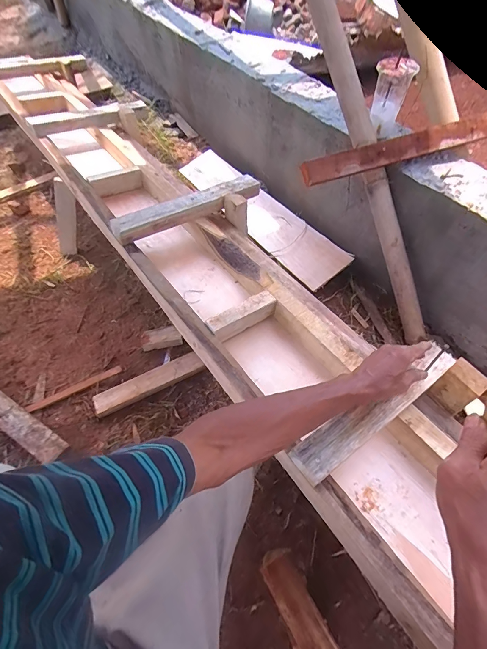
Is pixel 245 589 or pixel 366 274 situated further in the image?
pixel 366 274

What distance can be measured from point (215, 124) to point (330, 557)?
1.681 meters

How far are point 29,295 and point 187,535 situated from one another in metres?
0.929

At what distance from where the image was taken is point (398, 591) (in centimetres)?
42.7

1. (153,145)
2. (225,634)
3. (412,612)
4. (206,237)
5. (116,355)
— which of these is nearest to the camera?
(412,612)

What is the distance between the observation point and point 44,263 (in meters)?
1.157

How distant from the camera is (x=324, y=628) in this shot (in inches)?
24.65

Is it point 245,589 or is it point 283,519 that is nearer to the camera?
point 245,589

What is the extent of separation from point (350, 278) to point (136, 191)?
2.302ft

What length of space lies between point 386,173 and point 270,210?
471mm

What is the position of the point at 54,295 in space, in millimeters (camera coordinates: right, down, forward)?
(-596, -92, 1063)

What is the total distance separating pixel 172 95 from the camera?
5.315 feet

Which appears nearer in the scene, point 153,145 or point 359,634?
point 359,634

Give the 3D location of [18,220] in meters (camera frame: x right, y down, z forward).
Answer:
(-0.834, -0.387, 1.247)

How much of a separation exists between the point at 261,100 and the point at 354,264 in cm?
62.2

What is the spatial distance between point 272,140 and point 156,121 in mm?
821

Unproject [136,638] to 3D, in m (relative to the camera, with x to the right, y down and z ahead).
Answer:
(-0.124, 0.363, 0.388)

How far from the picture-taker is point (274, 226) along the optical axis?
3.861 feet

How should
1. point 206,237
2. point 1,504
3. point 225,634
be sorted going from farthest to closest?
point 206,237 → point 225,634 → point 1,504

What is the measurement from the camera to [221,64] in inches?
47.48

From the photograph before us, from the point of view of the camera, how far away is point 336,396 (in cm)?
44.9

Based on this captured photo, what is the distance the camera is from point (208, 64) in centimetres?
127.9

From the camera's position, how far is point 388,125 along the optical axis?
838 millimetres
